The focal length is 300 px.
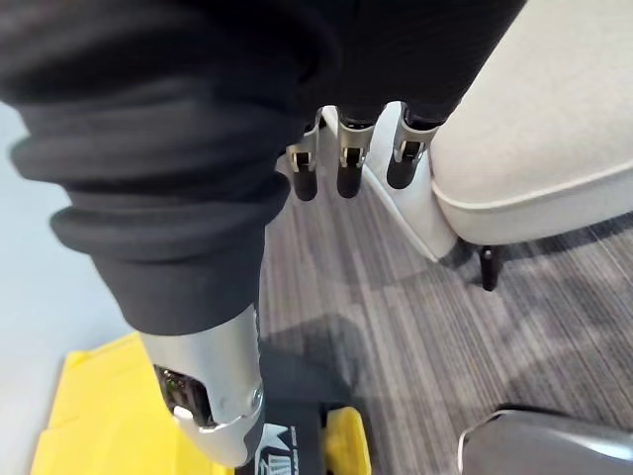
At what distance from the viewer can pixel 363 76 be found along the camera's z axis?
6.3 cm

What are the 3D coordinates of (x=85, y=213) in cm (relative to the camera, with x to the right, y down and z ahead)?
(-3.5, -0.5, 4.6)

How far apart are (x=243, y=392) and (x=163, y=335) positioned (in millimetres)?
20

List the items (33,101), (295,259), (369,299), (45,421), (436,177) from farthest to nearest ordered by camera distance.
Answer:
(295,259) > (369,299) > (45,421) > (436,177) > (33,101)

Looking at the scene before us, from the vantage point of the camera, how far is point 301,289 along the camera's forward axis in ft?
2.545

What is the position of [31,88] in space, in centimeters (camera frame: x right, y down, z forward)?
(-3.7, -2.1, 3.9)

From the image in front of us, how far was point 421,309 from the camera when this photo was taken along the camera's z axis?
0.598 meters

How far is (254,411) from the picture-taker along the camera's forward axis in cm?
6.5

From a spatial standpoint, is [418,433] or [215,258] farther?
[418,433]

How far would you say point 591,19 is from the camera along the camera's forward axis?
9.18 inches

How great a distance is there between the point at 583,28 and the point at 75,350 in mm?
749

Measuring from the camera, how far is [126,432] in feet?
0.936

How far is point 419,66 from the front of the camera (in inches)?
2.46

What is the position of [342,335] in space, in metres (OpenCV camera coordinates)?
(0.072, 0.197, 0.664)

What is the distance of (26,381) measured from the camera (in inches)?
16.57

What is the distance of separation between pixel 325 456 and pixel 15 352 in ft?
1.667

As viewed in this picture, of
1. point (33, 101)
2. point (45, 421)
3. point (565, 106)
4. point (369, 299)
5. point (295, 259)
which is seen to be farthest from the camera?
point (295, 259)

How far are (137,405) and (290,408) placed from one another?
0.736 feet

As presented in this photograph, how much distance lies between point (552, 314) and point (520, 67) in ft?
1.351

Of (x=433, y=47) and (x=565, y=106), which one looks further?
(x=565, y=106)

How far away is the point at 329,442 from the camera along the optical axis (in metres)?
0.523

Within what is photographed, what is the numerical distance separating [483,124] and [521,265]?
378 mm

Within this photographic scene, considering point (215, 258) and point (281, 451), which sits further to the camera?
point (281, 451)
